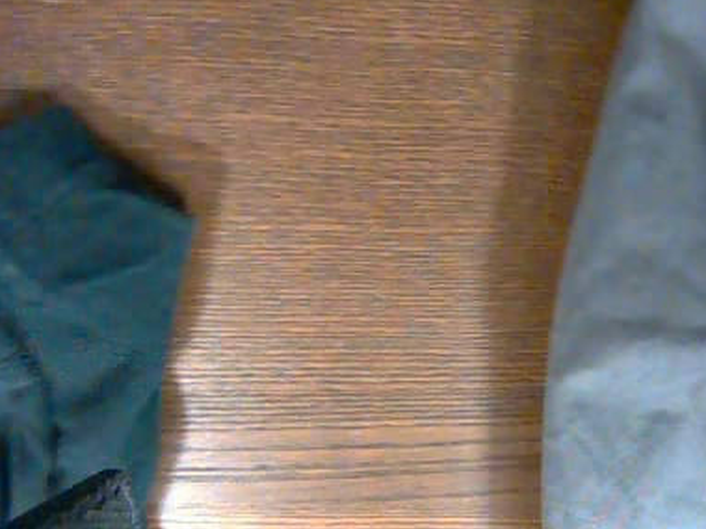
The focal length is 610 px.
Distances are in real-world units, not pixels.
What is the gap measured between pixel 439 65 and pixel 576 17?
0.039 meters

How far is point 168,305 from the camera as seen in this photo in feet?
0.572

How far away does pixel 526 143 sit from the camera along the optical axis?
0.166m

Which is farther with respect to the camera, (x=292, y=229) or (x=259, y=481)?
(x=259, y=481)

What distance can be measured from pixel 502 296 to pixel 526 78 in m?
0.063

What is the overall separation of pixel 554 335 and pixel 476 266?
0.031 metres

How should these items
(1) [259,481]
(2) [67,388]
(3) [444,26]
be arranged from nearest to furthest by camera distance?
(3) [444,26], (2) [67,388], (1) [259,481]

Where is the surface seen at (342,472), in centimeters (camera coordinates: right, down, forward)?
(-0.3, 7.0, 20.1)

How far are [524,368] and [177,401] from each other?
4.35 inches

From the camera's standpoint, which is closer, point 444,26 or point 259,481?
point 444,26

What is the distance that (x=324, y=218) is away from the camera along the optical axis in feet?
0.579

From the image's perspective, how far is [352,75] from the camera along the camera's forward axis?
165 mm

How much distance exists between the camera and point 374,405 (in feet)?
0.633

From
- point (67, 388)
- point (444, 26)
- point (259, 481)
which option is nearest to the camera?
point (444, 26)

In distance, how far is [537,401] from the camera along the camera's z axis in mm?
189

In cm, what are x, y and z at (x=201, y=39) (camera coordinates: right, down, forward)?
(-3.9, -5.8, 16.5)

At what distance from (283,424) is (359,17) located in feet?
0.406

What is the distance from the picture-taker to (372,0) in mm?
159

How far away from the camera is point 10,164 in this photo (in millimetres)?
163

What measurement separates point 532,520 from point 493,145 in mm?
131

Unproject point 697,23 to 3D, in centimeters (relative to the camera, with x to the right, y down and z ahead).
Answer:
(8.9, -6.3, 14.8)

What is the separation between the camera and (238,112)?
170 millimetres

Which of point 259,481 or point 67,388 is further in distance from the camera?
point 259,481
